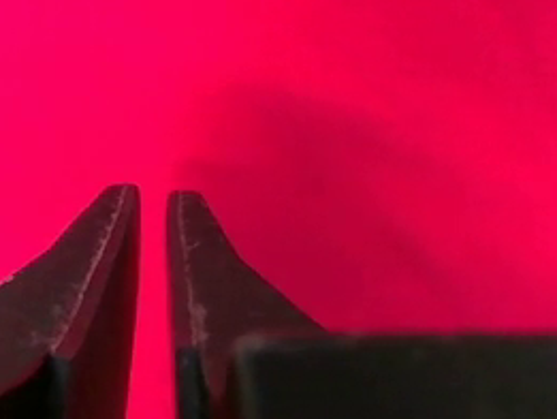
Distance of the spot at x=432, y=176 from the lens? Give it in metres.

0.175 m

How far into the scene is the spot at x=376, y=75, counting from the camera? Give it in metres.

0.168 m

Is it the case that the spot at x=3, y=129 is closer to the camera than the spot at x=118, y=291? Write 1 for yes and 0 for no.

0

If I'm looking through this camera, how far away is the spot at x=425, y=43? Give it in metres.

0.166 m

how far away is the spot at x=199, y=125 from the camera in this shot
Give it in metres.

0.171 m

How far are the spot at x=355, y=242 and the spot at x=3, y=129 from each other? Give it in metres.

0.078 m

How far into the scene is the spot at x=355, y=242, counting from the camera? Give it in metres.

0.180 m

